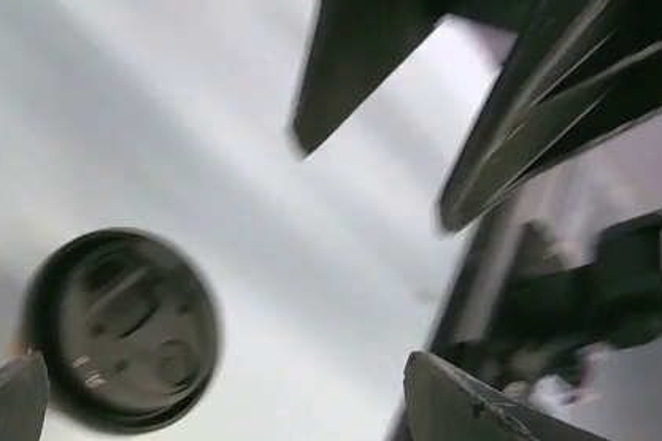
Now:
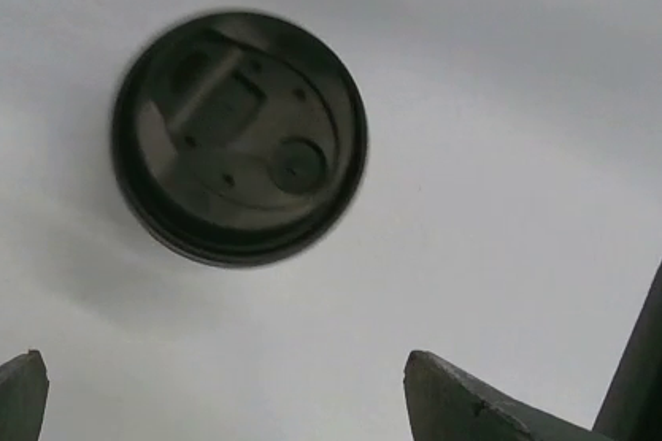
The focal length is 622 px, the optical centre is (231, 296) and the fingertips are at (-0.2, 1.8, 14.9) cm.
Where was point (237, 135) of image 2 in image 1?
[132, 332]
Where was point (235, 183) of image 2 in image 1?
[126, 368]
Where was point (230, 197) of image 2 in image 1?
[121, 379]
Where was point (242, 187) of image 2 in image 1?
[130, 373]
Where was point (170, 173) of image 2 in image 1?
[78, 353]
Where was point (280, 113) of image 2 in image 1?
[167, 321]
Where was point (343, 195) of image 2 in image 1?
[196, 392]
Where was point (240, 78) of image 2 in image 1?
[141, 288]
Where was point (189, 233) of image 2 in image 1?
[80, 403]
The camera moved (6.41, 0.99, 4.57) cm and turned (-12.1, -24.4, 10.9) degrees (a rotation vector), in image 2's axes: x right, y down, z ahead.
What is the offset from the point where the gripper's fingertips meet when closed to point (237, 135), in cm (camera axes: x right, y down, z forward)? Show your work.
Match in image 1: (132, 332)
Lens distortion: small
With the camera's turn undone = (132, 332) rotated by (12.1, 24.4, -10.9) degrees = (397, 190)
Disparity in x = 397 - 237 = 160 px
Pixels from centre = 397 - 231 = 166 px
Depth = (focal length × move right - pixels from centre × move ahead) / disparity = (622 × 6.41 - 166 × 4.57) / 160 = (3987.02 - 758.62) / 160 = 3228.4 / 160 = 20.2 cm
Right of the camera = (x - centre x) × depth / focal length = (237 - 231) × 20.2 / 622 = 0.2 cm
Down from the camera = (y - centre y) × depth / focal length = (135 - 296) × 20.2 / 622 = -5.2 cm
From the fingertips = (right, down, depth) - fingertips = (0.2, -5.2, 20.2) - (-0.2, 1.8, 14.9) = (0.4, -7.0, 5.3) cm
Between the fingers? no
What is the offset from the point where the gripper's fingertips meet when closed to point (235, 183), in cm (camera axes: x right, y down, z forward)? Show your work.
Match in image 1: (126, 368)
Lens distortion: small
With the camera's turn undone = (126, 368) rotated by (12.1, 24.4, -10.9) degrees = (398, 228)
Disparity in x = 398 - 235 = 163 px
Pixels from centre = 398 - 231 = 167 px
Depth = (focal length × move right - pixels from centre × move ahead) / disparity = (622 × 6.41 - 167 × 4.57) / 163 = (3987.02 - 763.19) / 163 = 3223.83 / 163 = 19.8 cm
Right of the camera = (x - centre x) × depth / focal length = (235 - 231) × 19.8 / 622 = 0.1 cm
Down from the camera = (y - centre y) × depth / focal length = (183 - 296) × 19.8 / 622 = -3.6 cm
From the fingertips = (right, down, depth) - fingertips = (0.1, -3.6, 19.8) - (-0.2, 1.8, 14.9) = (0.3, -5.4, 4.9) cm
Between the fingers? no
